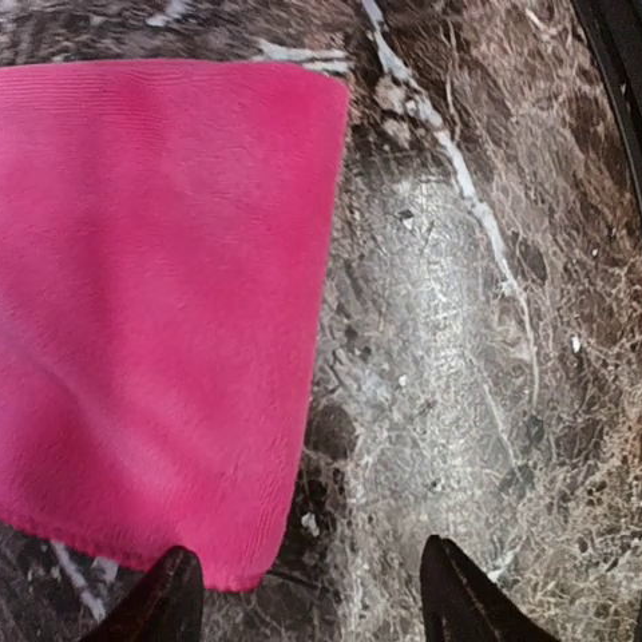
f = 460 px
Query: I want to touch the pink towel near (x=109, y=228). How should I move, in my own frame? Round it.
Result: left: 0.05 meters; up: 0.06 meters; forward: 0.05 meters
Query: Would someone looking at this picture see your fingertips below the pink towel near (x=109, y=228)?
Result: yes
